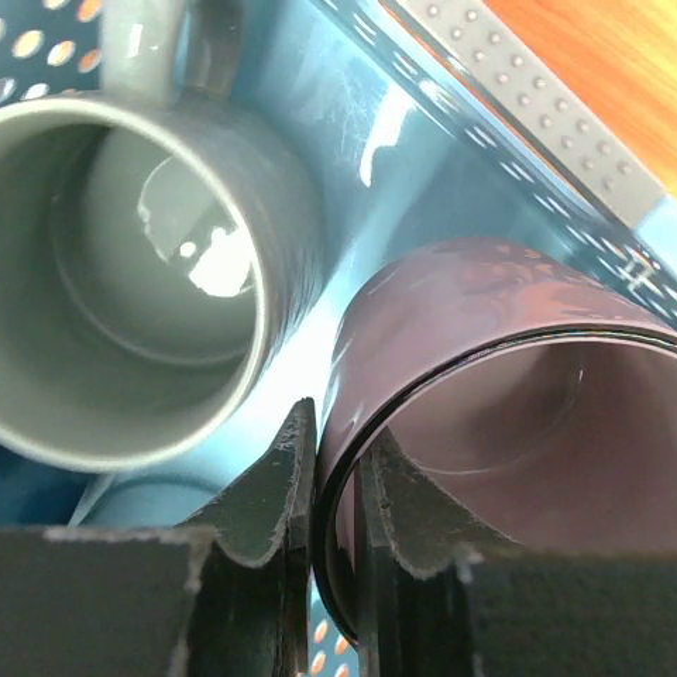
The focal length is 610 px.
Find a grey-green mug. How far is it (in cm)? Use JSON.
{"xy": [110, 267], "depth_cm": 21.8}
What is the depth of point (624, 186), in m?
0.127
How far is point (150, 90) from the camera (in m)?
0.133
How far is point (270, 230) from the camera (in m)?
0.144
